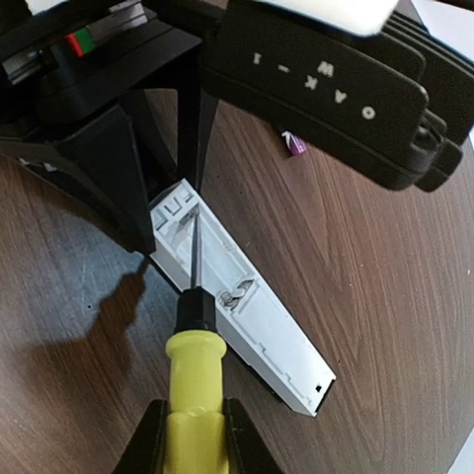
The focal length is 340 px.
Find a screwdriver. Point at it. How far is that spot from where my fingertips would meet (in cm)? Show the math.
Where the fingertips would meet: at (194, 414), depth ≈ 9.2 cm
Screwdriver: at (197, 436), depth ≈ 7.3 cm
Ahead = object depth - fingertip depth = 7.3 - 9.2 = -1.9 cm
Right of the fingertips ≈ 0.0 cm
Down from the fingertips ≈ -0.4 cm
Distance = √(ahead² + right² + down²) = √((-1.9)² + 0.0² + (-0.4)²) = 1.9 cm
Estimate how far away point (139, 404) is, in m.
0.151
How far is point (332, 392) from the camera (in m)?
0.207
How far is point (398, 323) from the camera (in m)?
0.247
